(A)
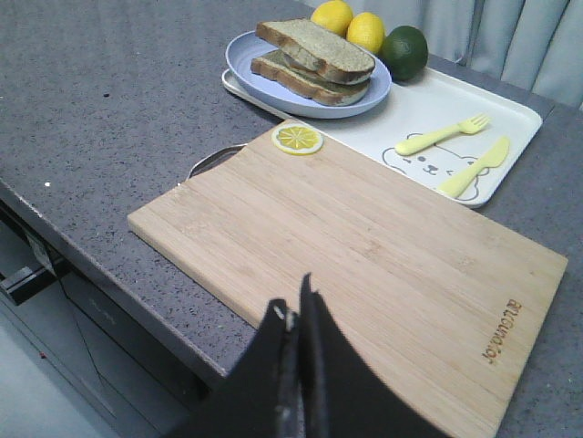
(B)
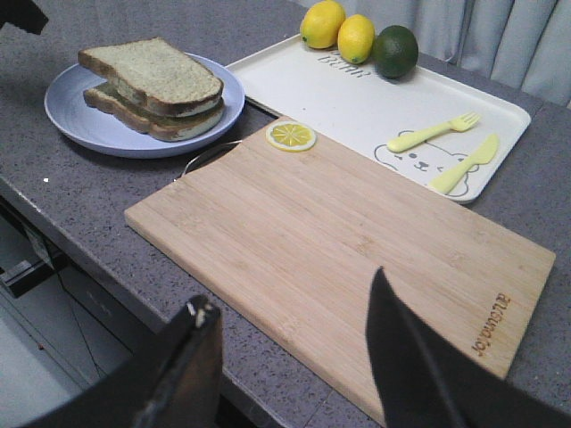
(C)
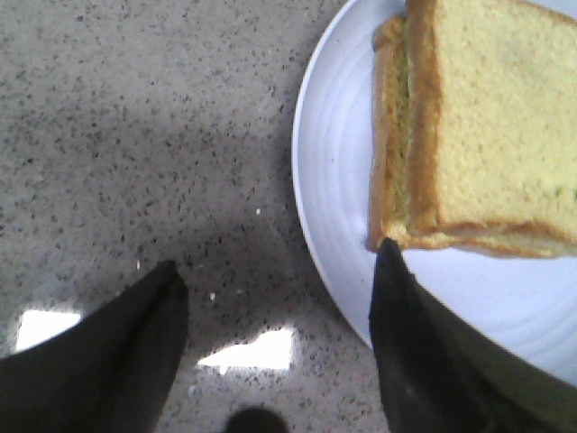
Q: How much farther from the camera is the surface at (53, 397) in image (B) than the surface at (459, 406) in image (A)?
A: 0.754 metres
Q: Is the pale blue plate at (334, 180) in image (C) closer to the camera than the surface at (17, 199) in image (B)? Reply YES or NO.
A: YES
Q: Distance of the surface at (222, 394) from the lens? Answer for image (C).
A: 0.204 metres
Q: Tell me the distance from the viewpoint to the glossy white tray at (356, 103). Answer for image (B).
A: 0.606 metres
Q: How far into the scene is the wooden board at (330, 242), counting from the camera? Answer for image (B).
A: 0.397 metres
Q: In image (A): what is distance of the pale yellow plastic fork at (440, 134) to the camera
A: 0.557 metres
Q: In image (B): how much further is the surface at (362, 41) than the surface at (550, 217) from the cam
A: 0.184 metres
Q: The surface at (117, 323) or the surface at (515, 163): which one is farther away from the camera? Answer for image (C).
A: the surface at (515, 163)
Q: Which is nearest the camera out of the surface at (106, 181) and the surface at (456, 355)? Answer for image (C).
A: the surface at (456, 355)
